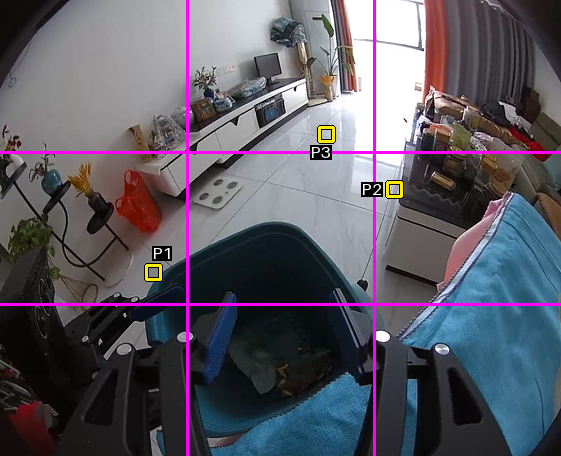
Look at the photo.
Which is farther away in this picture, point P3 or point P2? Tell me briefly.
Point P3.
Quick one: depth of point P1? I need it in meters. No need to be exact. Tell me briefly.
It's 1.1 m away.
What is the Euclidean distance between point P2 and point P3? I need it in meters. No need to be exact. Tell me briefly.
roughly 1.0 m
